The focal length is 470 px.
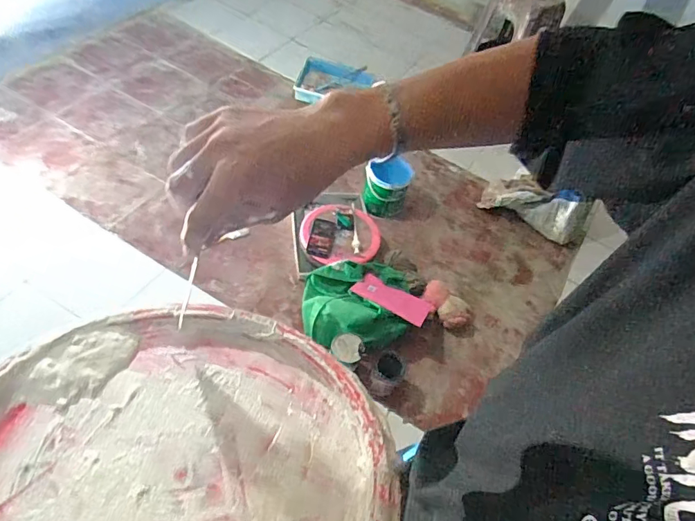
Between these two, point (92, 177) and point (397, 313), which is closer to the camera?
point (397, 313)

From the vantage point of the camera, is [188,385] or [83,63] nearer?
[188,385]

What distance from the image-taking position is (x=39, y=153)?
1911 mm

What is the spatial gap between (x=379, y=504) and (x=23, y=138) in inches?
85.75

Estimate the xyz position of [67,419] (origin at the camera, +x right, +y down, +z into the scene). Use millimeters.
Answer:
(-202, 116, 337)

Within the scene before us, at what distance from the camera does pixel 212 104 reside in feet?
7.564

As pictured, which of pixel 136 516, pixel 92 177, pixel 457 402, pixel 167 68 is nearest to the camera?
pixel 136 516

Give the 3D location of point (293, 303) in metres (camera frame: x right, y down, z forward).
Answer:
(-0.189, 0.156, 1.653)

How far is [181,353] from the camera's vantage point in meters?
0.406

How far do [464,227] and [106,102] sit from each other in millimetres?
1621

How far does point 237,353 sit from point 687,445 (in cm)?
33.1

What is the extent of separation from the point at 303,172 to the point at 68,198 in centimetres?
175.9

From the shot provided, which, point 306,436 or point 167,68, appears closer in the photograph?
point 306,436

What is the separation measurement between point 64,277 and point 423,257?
131.9cm

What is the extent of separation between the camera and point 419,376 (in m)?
1.544

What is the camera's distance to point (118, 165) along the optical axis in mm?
1932

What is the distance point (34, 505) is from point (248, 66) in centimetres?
242.8

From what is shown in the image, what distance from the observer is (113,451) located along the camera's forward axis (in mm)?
325

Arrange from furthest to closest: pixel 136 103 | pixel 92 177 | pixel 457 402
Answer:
pixel 136 103
pixel 92 177
pixel 457 402

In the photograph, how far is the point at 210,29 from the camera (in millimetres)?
2632

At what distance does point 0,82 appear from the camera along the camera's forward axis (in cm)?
201.2

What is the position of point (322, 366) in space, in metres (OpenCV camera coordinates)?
(-0.022, 0.095, 0.411)

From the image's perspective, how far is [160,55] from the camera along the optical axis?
2.412m
